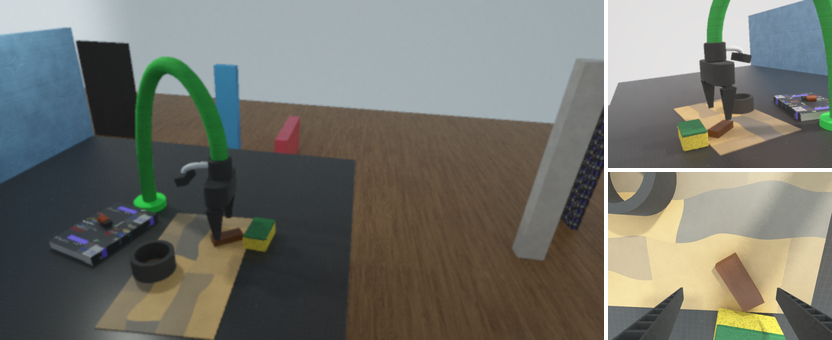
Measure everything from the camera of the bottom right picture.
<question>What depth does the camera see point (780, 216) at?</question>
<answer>6.5 inches</answer>
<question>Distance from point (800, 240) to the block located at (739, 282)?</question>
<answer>3.9 inches</answer>
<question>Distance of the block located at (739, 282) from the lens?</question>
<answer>6.8 inches</answer>
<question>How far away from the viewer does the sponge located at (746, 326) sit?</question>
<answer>6.9 inches</answer>
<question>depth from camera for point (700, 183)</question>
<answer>6.3 inches</answer>
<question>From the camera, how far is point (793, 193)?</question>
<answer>6.2 inches</answer>
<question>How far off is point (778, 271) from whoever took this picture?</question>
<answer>7.3 inches</answer>
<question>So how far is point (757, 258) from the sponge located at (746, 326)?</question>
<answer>3.7 inches</answer>
